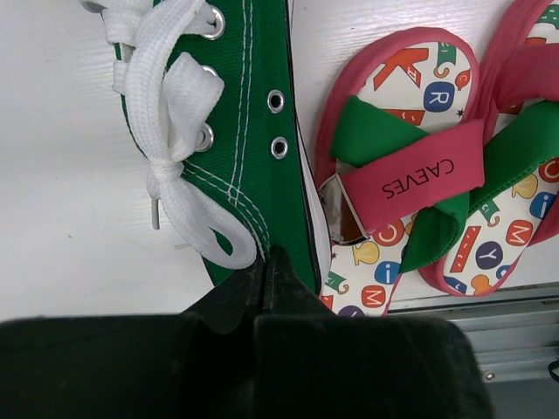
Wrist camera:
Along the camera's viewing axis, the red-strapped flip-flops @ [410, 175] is 21.9 cm out.
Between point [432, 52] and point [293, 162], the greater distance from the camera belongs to point [432, 52].
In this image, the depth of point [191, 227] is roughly 12.3 cm.
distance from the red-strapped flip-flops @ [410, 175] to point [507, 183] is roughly 7.0 cm
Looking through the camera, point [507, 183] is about 22.8 cm away.
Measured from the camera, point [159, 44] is 10.3 cm away.
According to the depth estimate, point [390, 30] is 26.2 cm from the camera.
